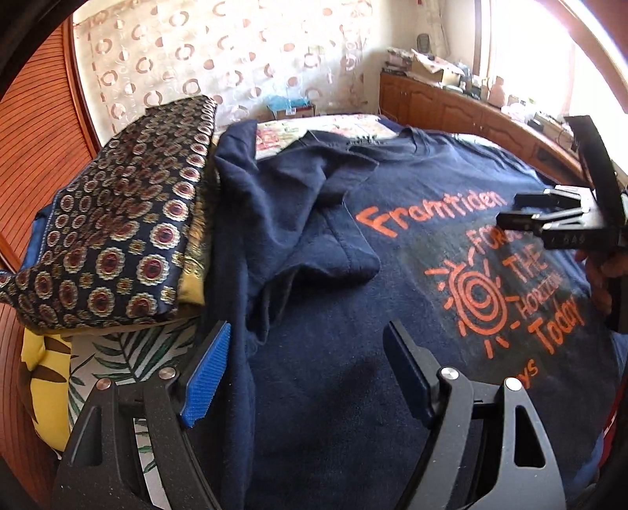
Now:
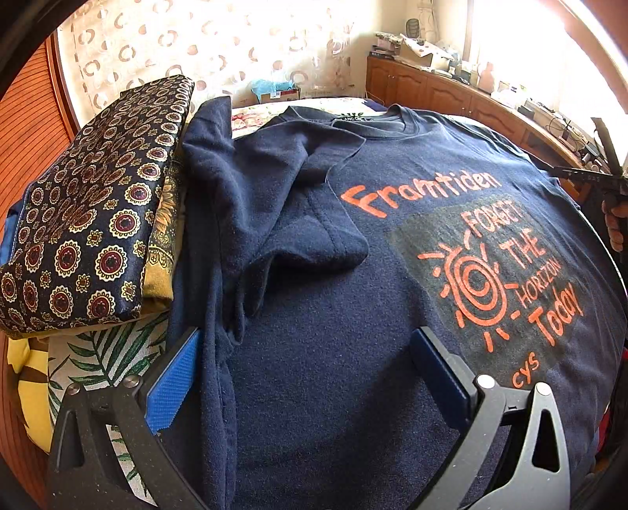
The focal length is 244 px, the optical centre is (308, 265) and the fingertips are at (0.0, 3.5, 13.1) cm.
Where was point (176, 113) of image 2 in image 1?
[203, 135]
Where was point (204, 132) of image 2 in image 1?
[233, 148]
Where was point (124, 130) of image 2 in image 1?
[153, 147]
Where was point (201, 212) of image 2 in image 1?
[229, 228]
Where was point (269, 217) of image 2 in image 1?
[292, 235]
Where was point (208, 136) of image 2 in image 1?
[237, 153]
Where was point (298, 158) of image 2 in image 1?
[318, 181]
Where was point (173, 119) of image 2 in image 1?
[202, 140]
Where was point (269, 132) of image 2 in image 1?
[290, 155]
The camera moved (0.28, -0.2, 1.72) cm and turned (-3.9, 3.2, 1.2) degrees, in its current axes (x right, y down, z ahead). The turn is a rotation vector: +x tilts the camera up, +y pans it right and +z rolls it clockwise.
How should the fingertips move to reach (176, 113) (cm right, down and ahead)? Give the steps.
Match in image 1: (203, 135)
Lens distortion: too large to triangulate
Depth ≈ 14.7 cm
Right of the camera ≈ -10.6 cm
Down from the camera ≈ -12.2 cm
From the fingertips = (right, down, depth) − fingertips = (-10.6, -12.2, 14.7) − (0.0, 3.5, 13.1) = (-10.6, -15.7, 1.6) cm
Between the fingers? no
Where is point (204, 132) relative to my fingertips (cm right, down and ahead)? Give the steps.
Match in image 1: (233, 148)
Lens distortion: too large to triangulate
Depth ≈ 15.5 cm
Right of the camera ≈ -8.0 cm
Down from the camera ≈ -10.2 cm
From the fingertips = (right, down, depth) − fingertips = (-8.0, -10.2, 15.5) − (0.0, 3.5, 13.1) = (-8.0, -13.7, 2.4) cm
Between the fingers? no
